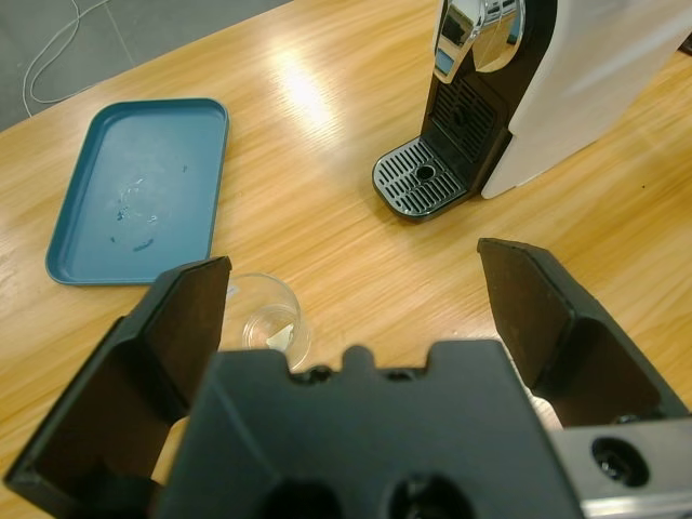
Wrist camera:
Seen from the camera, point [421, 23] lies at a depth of 44.4 cm.
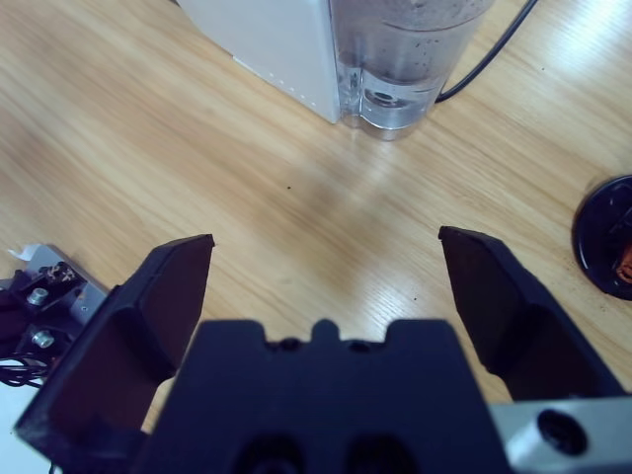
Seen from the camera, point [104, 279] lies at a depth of 30.6 cm.
